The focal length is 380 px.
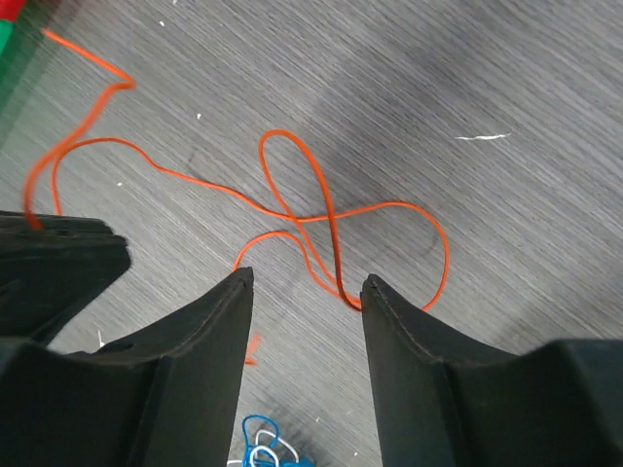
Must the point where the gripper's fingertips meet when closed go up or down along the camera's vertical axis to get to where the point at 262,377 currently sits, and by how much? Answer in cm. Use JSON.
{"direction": "down", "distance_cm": 8.0}

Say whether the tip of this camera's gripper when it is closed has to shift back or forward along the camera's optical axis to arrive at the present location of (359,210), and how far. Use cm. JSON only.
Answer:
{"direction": "forward", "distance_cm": 6.8}

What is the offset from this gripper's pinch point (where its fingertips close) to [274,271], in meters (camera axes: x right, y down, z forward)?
(-0.021, 0.006, 0.089)

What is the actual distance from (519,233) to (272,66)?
16.2 cm

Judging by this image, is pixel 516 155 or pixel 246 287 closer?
pixel 246 287

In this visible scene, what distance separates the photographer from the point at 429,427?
6.6 cm

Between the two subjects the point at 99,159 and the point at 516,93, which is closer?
the point at 516,93

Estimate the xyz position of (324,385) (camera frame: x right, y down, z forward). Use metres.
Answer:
(0.008, 0.100, 0.249)

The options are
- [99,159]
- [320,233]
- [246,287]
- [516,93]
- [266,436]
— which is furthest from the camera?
[266,436]

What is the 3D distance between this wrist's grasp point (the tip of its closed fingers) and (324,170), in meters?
0.087

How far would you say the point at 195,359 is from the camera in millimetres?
79

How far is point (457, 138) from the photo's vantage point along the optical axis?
0.650 feet

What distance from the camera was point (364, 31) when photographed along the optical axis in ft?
0.645

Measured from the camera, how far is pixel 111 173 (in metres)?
0.248

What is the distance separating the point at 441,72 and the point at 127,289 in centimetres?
24.2

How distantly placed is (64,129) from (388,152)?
0.210 metres

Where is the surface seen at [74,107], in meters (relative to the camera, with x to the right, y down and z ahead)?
(-0.154, -0.081, 0.243)

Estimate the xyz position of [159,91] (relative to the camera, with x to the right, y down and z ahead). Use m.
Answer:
(-0.093, -0.085, 0.228)

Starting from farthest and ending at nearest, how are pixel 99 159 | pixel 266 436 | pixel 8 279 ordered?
pixel 266 436 > pixel 99 159 > pixel 8 279

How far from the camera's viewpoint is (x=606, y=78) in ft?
0.584

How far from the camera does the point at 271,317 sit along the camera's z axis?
9.69 inches

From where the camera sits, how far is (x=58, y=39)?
0.235 meters

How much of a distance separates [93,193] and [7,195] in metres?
0.074

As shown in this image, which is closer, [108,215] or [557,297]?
[557,297]

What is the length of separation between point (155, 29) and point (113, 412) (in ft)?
0.754

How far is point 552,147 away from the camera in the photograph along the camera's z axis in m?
0.189

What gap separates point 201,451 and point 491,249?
0.582 feet
